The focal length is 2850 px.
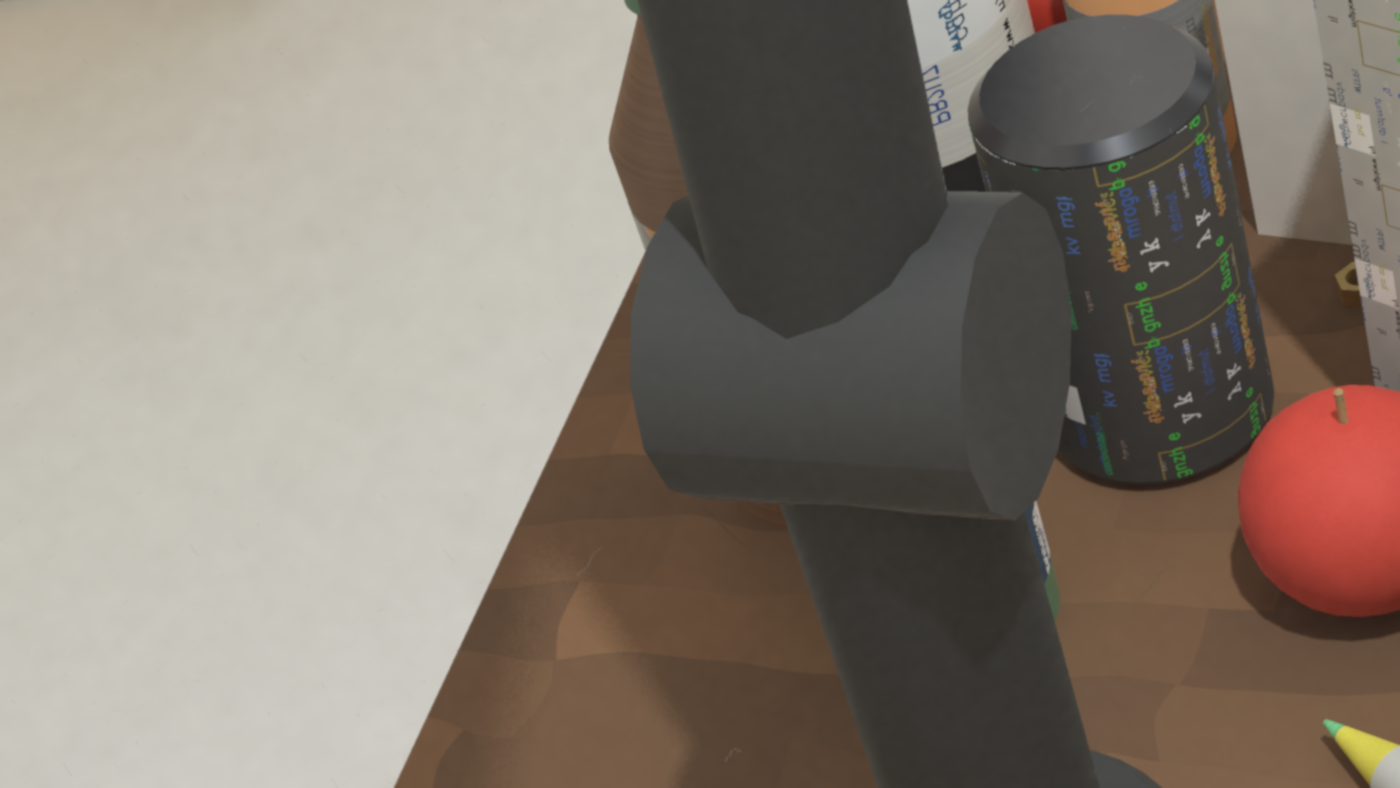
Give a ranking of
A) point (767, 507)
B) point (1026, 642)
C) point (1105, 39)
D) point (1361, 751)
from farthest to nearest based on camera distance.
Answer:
point (767, 507), point (1105, 39), point (1361, 751), point (1026, 642)

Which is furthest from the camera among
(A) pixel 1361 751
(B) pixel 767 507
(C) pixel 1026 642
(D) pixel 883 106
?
(B) pixel 767 507

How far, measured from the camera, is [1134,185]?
2.429ft

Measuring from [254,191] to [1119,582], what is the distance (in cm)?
156.6

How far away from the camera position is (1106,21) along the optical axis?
0.78m

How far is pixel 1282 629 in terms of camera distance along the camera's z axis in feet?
2.49

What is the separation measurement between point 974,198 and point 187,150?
1.85 metres

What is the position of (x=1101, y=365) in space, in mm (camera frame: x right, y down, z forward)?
(110, -8, 782)

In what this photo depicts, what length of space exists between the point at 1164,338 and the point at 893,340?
0.25 m

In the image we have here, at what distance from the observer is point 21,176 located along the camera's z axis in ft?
7.81

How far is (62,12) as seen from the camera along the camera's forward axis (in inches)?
101.58

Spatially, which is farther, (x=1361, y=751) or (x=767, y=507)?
(x=767, y=507)

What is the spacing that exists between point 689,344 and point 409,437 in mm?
1432

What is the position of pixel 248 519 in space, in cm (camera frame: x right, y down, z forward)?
(-30.9, 8.6, 195.3)

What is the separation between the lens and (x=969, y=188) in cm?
89.3

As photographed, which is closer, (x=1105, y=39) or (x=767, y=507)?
(x=1105, y=39)

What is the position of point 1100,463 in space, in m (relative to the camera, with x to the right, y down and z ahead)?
(0.114, 0.020, 0.809)

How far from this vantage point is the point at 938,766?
61.9 cm

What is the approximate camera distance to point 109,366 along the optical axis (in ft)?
7.01

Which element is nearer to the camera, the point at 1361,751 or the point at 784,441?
the point at 784,441

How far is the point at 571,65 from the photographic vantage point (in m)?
2.28

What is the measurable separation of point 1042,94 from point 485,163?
1.48 meters

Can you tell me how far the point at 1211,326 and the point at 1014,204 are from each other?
0.24 meters
